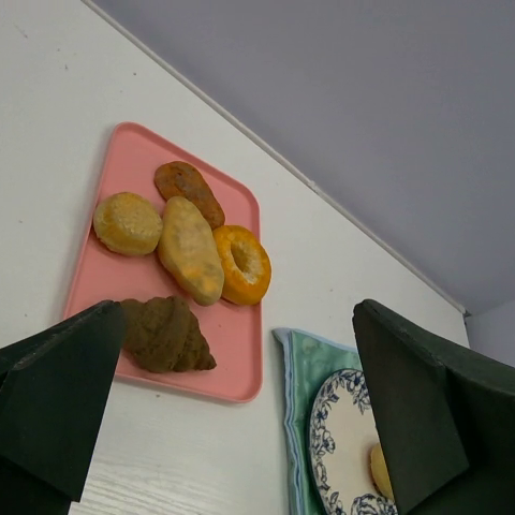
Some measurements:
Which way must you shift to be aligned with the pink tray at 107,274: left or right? left
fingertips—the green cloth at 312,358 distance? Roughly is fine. 39 centimeters
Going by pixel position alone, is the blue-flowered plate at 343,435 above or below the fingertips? below
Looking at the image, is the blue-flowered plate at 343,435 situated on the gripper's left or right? right
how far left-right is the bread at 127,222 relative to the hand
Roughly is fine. 11 centimeters left
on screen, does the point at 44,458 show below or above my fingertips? below
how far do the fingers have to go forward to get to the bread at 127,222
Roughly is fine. 19 centimeters
